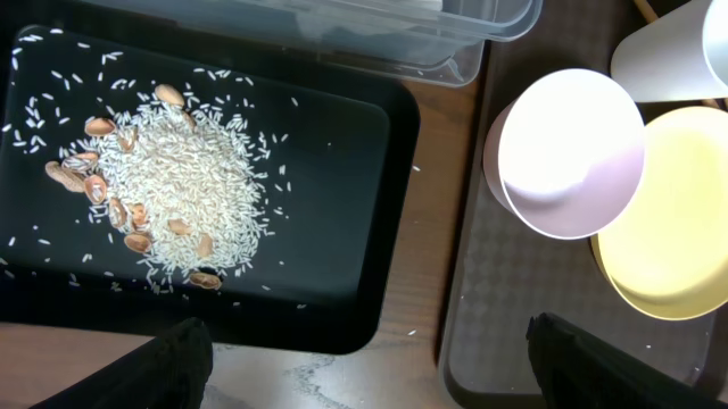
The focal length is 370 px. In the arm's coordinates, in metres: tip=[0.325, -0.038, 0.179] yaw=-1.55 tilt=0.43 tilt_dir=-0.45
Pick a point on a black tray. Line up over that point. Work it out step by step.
Black tray: pixel (342, 153)
Going straight down, the gripper lands at: (314, 231)
Error right in the picture ≈ 0.021 m
Error up in the picture ≈ 0.058 m
Picture right, in the arm's axes = (cos(yaw), sin(yaw)) = (cos(-1.55), sin(-1.55)) = (0.021, -1.000)
Picture up, in the arm's axes = (-sin(yaw), cos(yaw)) = (1.000, 0.021)
Move = error right × picture right + error up × picture up = 0.021 × (0.021, -1.000) + 0.058 × (1.000, 0.021) = (0.058, -0.020) m
Goal = tip + move = (0.325, -0.038) + (0.058, -0.020) = (0.383, -0.058) m
Length of the move = √(0.058² + (-0.020)²) = 0.061 m
Already lined up (within 0.02 m)? 0.061 ≥ 0.02, so no
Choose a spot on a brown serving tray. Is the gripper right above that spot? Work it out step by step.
Brown serving tray: pixel (527, 274)
Going straight down, the gripper lands at: (314, 231)
Error right in the picture ≈ 0.179 m
Error up in the picture ≈ -0.041 m
Picture right, in the arm's axes = (cos(yaw), sin(yaw)) = (cos(-1.55), sin(-1.55)) = (0.021, -1.000)
Picture up, in the arm's axes = (-sin(yaw), cos(yaw)) = (1.000, 0.021)
Move = error right × picture right + error up × picture up = 0.179 × (0.021, -1.000) + (-0.041) × (1.000, 0.021) = (-0.037, -0.180) m
Goal = tip + move = (0.325, -0.038) + (-0.037, -0.180) = (0.288, -0.218) m
Length of the move = √((-0.037)² + (-0.180)²) = 0.184 m
Lined up (within 0.02 m)? 0.184 ≥ 0.02, so no
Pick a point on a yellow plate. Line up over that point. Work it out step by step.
Yellow plate: pixel (661, 249)
Going straight down, the gripper lands at: (314, 231)
Error right in the picture ≈ 0.313 m
Error up in the picture ≈ -0.023 m
Picture right, in the arm's axes = (cos(yaw), sin(yaw)) = (cos(-1.55), sin(-1.55)) = (0.021, -1.000)
Picture up, in the arm's axes = (-sin(yaw), cos(yaw)) = (1.000, 0.021)
Move = error right × picture right + error up × picture up = 0.313 × (0.021, -1.000) + (-0.023) × (1.000, 0.021) = (-0.016, -0.313) m
Goal = tip + move = (0.325, -0.038) + (-0.016, -0.313) = (0.309, -0.351) m
Length of the move = √((-0.016)² + (-0.313)²) = 0.313 m
Already lined up (within 0.02 m)? 0.313 ≥ 0.02, so no
